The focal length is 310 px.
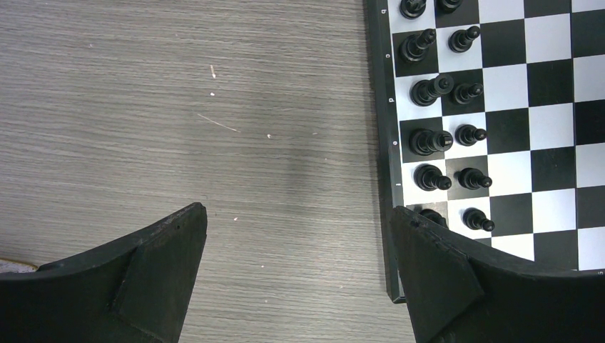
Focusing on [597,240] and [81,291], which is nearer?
[81,291]

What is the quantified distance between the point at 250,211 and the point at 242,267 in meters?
0.048

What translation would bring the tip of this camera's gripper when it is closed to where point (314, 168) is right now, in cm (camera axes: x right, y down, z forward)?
(1.3, -2.2, 9.9)

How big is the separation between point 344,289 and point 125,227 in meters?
0.190

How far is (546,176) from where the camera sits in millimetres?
227

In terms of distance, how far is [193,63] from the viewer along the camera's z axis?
24.4cm

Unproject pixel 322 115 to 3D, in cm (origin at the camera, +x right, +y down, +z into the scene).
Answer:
(1.6, -4.6, 24.5)

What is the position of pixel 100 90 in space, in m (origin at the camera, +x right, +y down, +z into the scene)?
(-0.163, -0.067, 0.248)

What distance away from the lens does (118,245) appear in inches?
3.62

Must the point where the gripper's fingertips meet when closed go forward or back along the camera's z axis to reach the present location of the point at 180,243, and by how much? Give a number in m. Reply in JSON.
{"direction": "back", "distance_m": 0.032}

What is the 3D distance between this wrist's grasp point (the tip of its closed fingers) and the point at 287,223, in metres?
0.107

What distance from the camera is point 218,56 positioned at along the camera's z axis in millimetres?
243

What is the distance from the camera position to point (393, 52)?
0.222 meters

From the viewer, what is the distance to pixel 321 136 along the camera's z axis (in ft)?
0.808

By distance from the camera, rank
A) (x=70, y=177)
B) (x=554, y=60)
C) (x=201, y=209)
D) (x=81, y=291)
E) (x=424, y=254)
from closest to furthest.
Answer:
(x=81, y=291), (x=424, y=254), (x=201, y=209), (x=554, y=60), (x=70, y=177)

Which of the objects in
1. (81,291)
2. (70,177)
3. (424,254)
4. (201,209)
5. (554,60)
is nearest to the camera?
(81,291)

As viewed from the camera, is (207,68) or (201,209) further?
(207,68)

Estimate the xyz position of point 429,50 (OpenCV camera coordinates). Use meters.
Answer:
(0.092, -0.089, 0.220)

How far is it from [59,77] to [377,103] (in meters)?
0.256

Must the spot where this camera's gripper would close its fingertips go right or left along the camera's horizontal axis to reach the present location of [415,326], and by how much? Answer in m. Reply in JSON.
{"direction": "right", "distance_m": 0.045}

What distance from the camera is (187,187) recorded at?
0.830 ft

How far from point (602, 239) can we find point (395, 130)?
0.177 meters

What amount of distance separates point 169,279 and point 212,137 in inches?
6.21

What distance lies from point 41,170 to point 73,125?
0.157 ft

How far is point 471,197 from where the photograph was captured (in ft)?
0.752

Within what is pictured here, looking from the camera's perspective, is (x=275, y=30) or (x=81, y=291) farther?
(x=275, y=30)

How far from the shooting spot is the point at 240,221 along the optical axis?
254 mm
